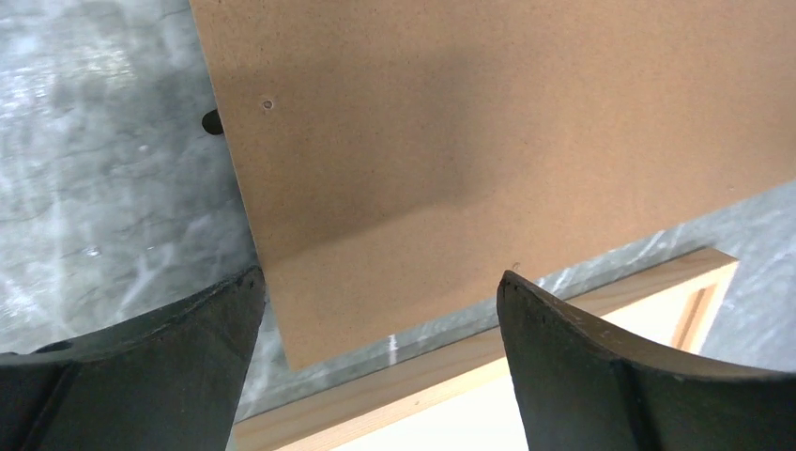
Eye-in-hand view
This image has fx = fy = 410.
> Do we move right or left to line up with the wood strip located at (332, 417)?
Left.
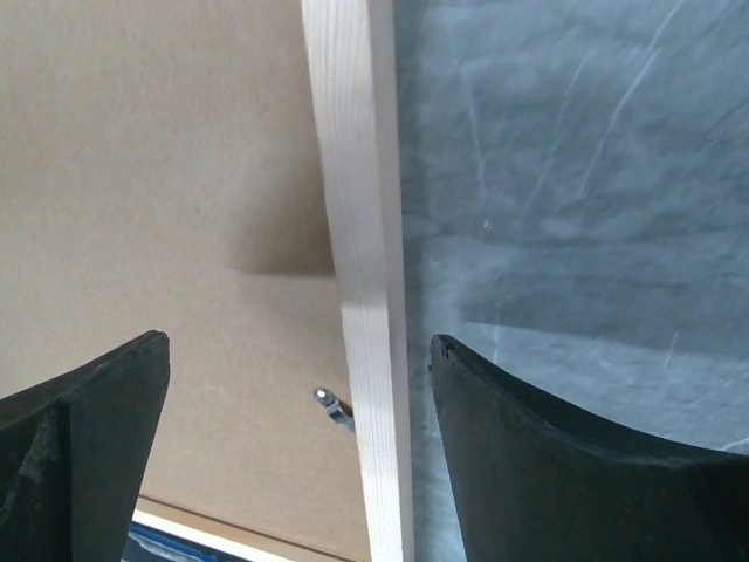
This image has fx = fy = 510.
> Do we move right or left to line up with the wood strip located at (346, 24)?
Right.
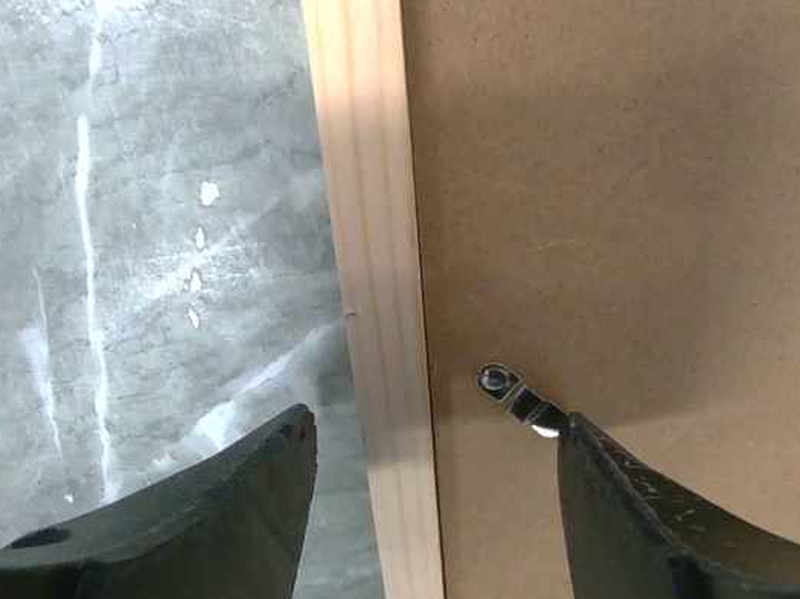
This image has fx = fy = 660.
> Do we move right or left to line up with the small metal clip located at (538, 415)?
Right.
